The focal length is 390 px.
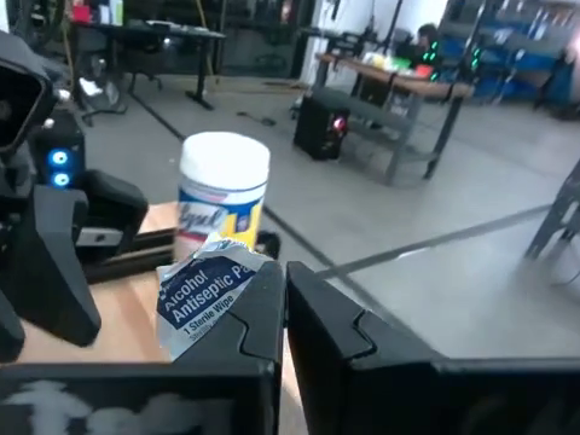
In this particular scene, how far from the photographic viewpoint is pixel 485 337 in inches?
75.24

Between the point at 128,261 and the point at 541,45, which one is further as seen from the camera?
the point at 541,45

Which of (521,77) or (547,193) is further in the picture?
(521,77)

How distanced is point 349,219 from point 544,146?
4030 mm

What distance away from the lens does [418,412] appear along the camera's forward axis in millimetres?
44

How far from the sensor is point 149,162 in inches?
113.81

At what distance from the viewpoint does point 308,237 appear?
7.851ft

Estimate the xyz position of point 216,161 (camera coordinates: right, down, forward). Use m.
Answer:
(-0.084, -0.064, 0.442)

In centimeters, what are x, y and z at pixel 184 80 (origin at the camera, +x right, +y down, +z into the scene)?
(-141.7, -183.5, 512.0)

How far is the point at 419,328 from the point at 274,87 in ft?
14.398

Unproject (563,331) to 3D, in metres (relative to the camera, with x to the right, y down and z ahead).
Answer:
(1.360, 0.570, 2.075)

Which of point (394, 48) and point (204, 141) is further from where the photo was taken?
point (394, 48)

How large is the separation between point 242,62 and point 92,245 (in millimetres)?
5305

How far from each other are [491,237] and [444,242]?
447 millimetres

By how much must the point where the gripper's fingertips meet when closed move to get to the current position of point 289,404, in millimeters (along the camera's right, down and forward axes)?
(-2, 145, 234)

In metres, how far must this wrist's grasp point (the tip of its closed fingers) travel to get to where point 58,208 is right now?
0.121

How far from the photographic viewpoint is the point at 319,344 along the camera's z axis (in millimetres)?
76

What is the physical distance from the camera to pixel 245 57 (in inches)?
199.49

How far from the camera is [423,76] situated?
339.5 cm

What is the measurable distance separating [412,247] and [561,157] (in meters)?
3.638

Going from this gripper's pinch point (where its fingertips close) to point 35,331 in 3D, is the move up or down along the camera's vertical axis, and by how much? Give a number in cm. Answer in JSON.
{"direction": "down", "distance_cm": 11.4}

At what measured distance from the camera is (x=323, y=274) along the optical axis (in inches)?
82.19

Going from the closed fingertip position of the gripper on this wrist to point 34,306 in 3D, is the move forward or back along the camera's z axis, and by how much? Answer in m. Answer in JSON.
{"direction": "forward", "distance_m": 0.040}

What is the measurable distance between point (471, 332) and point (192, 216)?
6.029 ft

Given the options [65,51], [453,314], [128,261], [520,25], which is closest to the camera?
[128,261]

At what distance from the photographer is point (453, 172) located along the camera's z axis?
158.03 inches

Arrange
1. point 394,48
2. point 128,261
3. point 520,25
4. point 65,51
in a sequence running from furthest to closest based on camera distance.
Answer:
point 520,25, point 394,48, point 65,51, point 128,261
